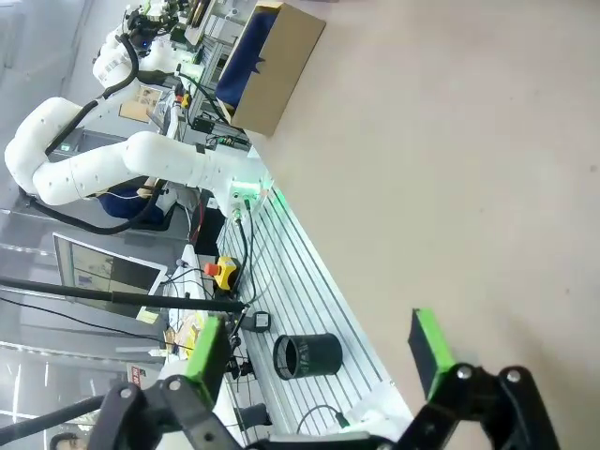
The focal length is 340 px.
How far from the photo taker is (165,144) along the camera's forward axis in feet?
2.58

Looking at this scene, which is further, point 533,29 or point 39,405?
point 39,405

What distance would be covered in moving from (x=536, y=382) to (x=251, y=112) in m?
0.57

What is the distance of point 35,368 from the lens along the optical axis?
7.010ft

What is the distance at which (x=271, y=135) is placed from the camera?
617mm

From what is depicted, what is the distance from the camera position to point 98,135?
405.5 cm

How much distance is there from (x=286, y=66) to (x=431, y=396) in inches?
22.22

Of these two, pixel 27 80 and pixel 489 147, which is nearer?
pixel 489 147

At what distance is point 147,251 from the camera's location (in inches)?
132.64

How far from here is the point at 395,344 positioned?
31.1cm

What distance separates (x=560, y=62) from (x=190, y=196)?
284.6 cm

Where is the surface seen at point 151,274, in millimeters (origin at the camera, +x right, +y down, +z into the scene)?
(-435, 123, 921)

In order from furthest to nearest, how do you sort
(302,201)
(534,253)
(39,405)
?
(39,405) → (302,201) → (534,253)

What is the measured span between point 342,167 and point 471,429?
0.33m

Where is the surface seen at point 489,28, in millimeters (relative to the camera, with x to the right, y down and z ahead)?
(186, -199, 252)

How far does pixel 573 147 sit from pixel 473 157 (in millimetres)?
93

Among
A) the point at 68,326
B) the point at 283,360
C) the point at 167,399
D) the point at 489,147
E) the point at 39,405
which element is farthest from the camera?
the point at 68,326

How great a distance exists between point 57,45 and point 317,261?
4.76 meters

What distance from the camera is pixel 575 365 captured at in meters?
0.17

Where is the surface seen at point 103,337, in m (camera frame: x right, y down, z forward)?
(-1.860, 0.993, 2.727)

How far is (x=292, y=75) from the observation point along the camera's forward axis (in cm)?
55.3

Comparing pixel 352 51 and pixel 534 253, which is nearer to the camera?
pixel 534 253

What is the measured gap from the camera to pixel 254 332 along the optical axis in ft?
2.81
